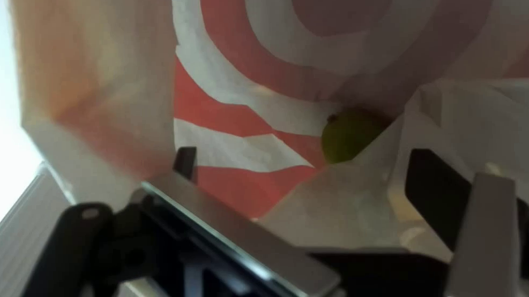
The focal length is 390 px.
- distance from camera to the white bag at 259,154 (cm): 25.7
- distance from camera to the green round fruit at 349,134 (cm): 21.5
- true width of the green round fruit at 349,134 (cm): 2.5
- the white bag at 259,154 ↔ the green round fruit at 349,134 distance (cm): 6.4
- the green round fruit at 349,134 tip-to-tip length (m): 0.036
